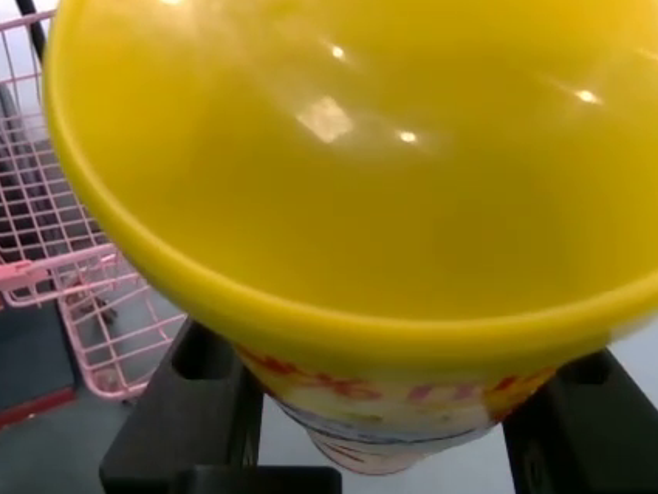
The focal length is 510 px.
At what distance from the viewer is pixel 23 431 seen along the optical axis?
3.322 ft

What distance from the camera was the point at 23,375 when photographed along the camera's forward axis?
3.137 ft

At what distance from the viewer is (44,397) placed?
0.95m

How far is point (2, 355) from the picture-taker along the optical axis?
37.81 inches

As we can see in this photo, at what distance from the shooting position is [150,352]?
1.07 m

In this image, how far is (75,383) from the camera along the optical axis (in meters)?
0.98

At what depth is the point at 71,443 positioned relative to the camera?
102.4 cm

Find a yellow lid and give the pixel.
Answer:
(426, 140)
